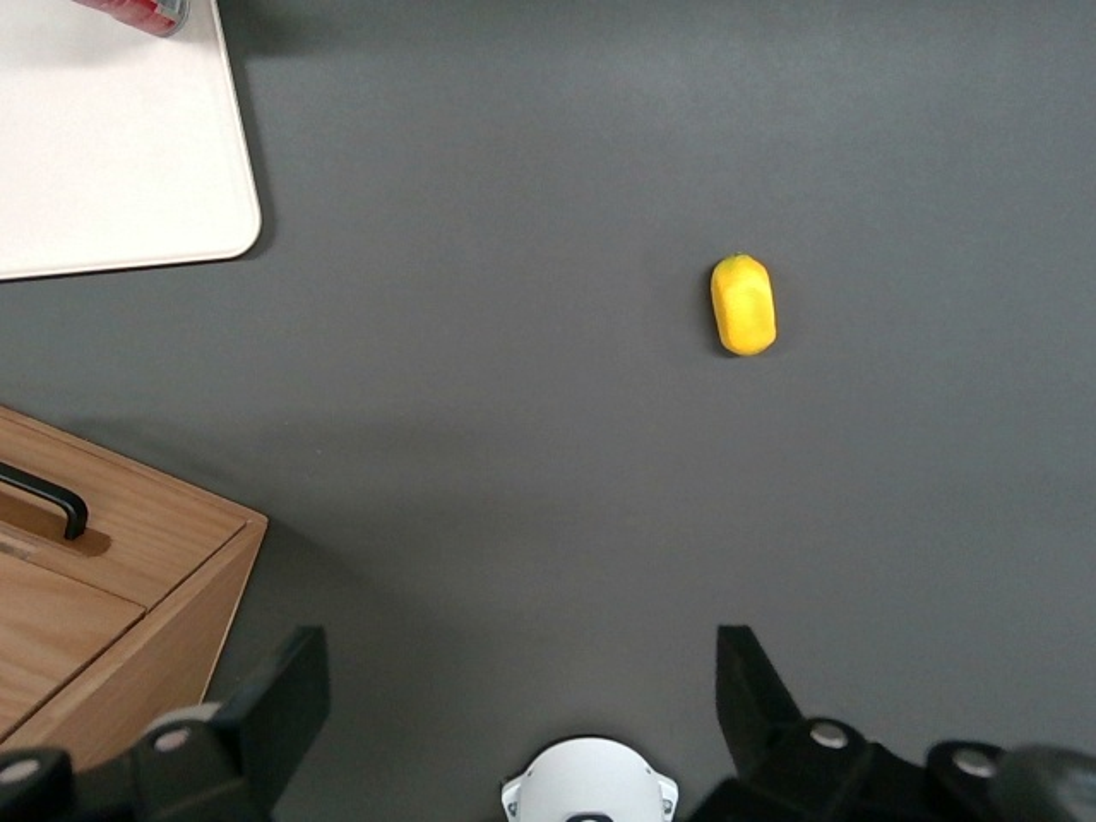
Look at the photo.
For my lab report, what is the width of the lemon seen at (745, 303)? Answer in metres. 0.050 m
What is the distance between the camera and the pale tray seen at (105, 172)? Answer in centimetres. 53.0 cm
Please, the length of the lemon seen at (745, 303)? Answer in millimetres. 82 mm
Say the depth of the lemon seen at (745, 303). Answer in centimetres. 51.5 cm
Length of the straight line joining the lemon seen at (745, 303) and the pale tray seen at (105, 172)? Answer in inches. 20.7 in
